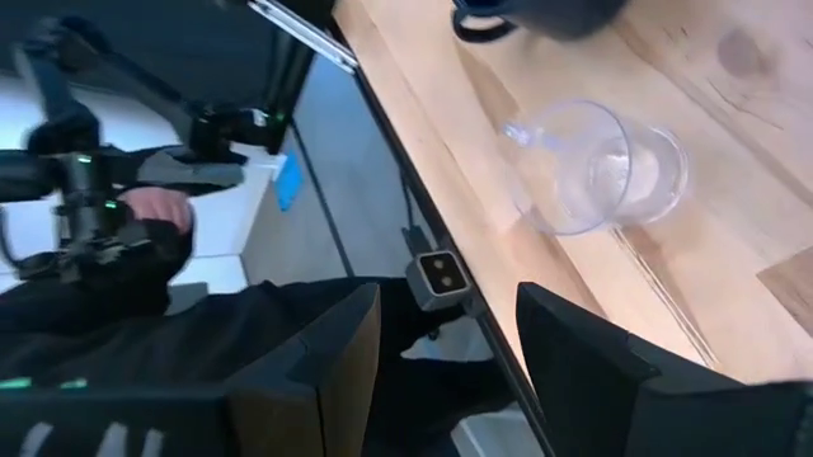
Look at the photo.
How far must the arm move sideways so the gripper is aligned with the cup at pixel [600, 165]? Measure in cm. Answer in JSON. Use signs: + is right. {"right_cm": 12.0}
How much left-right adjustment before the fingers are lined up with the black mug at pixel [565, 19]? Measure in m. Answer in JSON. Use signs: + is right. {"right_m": 0.087}
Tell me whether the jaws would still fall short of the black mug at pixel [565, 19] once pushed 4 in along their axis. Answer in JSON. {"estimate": true}
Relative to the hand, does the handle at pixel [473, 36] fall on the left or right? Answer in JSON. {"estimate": "right"}
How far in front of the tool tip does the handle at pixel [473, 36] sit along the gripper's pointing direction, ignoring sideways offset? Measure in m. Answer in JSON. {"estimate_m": 0.254}
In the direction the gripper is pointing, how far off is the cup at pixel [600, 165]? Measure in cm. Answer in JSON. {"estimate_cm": 19.1}
